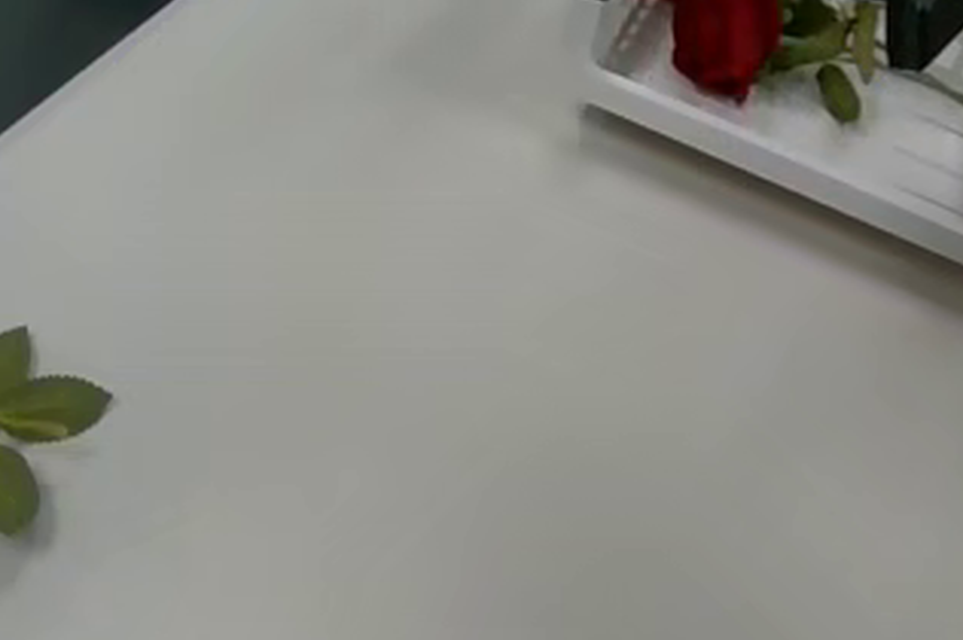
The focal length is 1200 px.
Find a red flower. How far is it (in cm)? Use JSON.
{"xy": [723, 32], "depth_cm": 79.6}
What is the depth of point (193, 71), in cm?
68.6
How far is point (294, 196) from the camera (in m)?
0.643
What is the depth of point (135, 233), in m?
0.590
